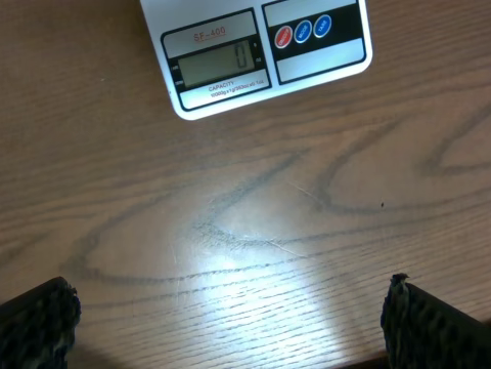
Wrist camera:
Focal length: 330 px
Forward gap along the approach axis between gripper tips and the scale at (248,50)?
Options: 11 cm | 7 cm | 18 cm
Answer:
18 cm
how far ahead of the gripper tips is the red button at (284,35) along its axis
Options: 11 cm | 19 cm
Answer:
19 cm
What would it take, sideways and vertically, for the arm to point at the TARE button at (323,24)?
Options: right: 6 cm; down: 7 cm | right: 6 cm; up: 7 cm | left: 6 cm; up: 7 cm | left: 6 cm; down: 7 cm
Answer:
right: 6 cm; up: 7 cm
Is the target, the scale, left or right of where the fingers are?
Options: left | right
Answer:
right
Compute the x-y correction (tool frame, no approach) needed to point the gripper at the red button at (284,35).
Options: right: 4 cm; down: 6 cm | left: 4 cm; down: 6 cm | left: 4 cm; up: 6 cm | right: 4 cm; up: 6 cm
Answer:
right: 4 cm; up: 6 cm
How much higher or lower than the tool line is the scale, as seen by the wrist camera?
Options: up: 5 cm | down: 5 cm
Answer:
up: 5 cm
